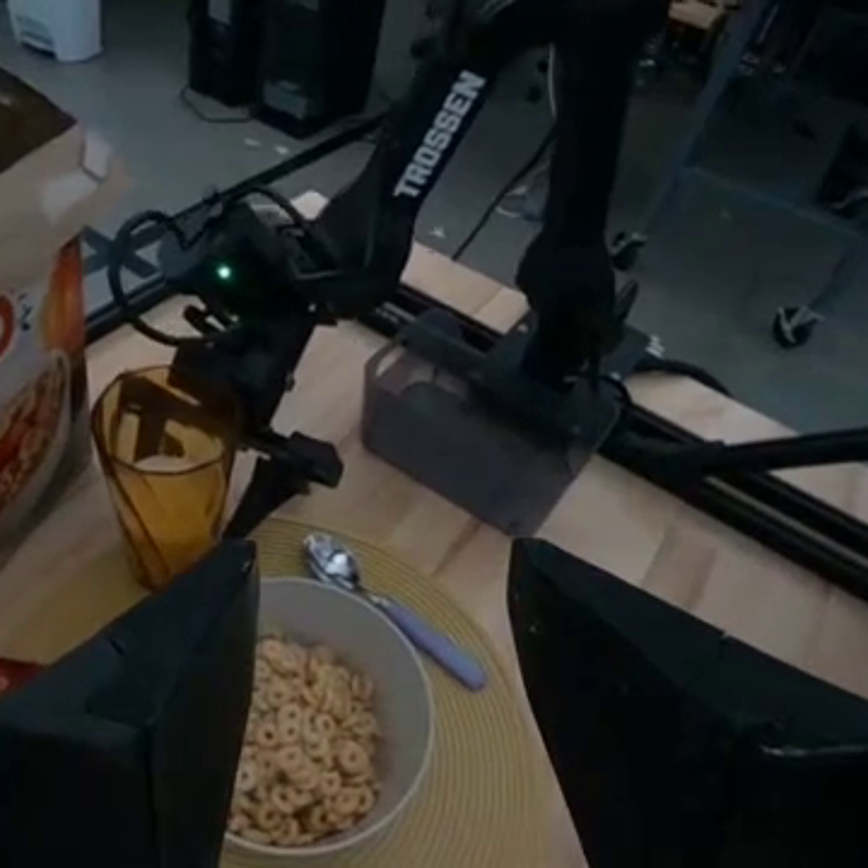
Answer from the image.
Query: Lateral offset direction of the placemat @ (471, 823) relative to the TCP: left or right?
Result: Right.
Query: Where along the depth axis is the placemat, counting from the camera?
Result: Approximately 49.0 centimeters.
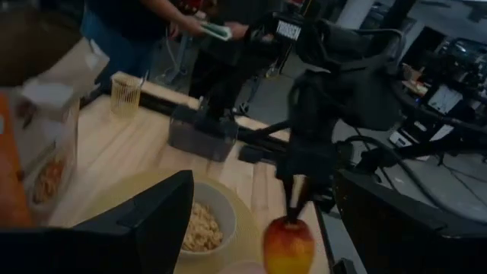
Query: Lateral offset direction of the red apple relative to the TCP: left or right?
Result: Right.
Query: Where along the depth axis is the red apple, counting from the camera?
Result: Approximately 33.2 centimeters.
